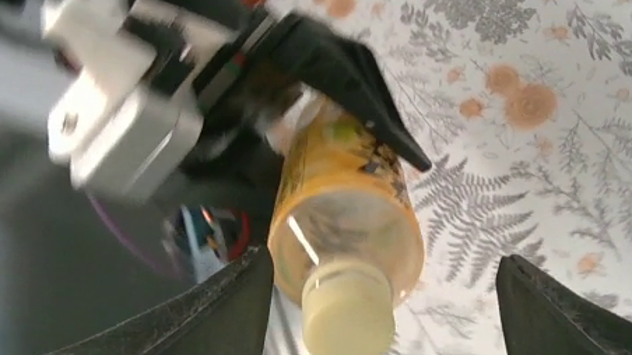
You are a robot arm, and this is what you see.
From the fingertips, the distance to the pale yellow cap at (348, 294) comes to 3.0 cm.
